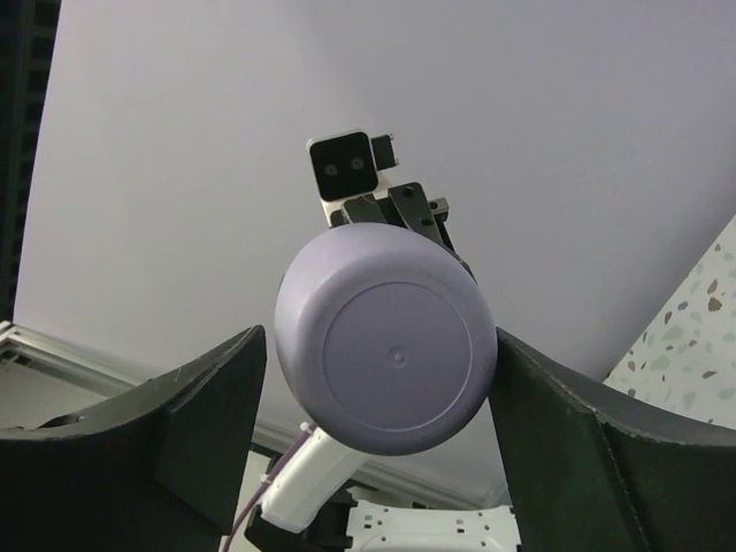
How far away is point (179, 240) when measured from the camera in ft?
2.278

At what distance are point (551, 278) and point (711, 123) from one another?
0.283 m

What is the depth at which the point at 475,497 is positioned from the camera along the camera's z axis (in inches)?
34.36

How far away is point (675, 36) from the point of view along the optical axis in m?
0.545

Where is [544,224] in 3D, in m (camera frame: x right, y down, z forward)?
(0.242, -0.084, 0.651)

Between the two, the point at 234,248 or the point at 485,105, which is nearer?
the point at 485,105

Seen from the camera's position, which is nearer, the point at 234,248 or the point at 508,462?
the point at 508,462

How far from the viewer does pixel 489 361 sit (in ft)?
0.389

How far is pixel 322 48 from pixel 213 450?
58.4 centimetres

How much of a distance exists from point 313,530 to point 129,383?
47.6 centimetres

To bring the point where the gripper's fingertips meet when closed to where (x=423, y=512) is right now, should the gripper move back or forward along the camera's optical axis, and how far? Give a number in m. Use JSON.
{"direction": "forward", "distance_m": 0.372}

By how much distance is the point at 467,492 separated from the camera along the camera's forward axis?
0.876 metres

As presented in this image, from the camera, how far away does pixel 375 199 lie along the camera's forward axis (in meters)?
0.282

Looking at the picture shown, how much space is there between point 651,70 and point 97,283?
86.4 cm

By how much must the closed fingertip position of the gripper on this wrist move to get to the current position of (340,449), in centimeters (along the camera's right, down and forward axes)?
(-3.3, 14.0, 28.0)

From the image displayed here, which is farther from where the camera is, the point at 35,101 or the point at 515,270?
the point at 35,101

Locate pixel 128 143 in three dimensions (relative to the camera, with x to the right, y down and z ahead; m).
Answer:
(-0.355, -0.199, 0.639)

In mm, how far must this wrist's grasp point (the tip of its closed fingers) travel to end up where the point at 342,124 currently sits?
520

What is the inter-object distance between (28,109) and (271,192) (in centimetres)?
226.4

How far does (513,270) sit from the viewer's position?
0.683 m

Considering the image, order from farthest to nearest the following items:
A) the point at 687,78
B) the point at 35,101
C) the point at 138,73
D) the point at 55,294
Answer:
the point at 35,101 > the point at 55,294 > the point at 138,73 > the point at 687,78

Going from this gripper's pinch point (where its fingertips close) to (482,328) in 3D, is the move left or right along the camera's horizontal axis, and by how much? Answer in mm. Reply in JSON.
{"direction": "right", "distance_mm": 29}

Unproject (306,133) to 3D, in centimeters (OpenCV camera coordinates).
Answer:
(-9.7, -20.5, 62.0)

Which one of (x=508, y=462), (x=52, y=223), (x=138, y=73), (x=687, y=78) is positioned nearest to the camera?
(x=508, y=462)

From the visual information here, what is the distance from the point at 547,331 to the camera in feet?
2.363

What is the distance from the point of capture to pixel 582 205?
636 mm

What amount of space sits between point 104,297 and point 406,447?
77.6cm
